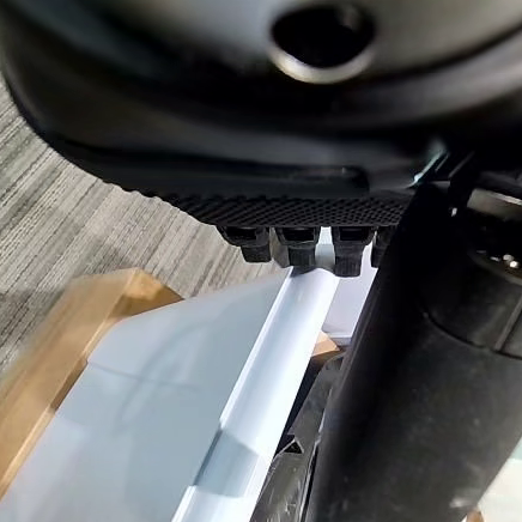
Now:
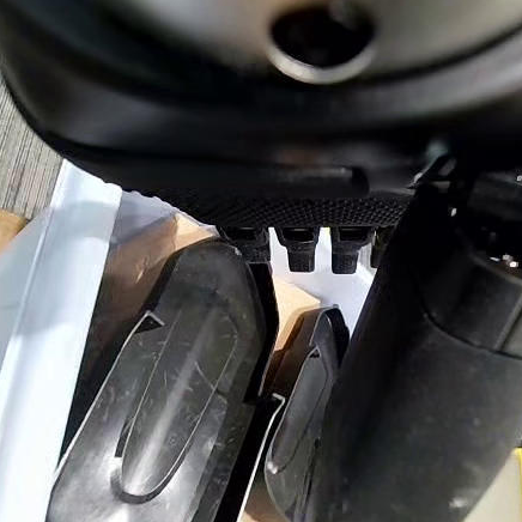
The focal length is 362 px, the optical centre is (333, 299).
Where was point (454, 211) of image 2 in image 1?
on the gripper
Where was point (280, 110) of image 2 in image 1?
on the gripper
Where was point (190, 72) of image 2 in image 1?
on the gripper
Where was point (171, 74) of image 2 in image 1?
on the gripper
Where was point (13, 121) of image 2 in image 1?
hidden
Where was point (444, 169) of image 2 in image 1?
on the gripper
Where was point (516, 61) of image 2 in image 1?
on the gripper
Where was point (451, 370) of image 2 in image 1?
on the gripper
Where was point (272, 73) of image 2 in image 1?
on the gripper
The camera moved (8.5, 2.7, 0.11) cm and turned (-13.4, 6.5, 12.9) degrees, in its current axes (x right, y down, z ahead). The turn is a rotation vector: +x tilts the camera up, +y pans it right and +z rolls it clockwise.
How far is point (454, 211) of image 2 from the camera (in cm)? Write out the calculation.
In image 1: it moves with the camera, so can't triangulate
Depth: about 5.9 cm
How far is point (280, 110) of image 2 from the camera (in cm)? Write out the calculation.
In image 1: it moves with the camera, so can't triangulate
Depth: about 5.3 cm
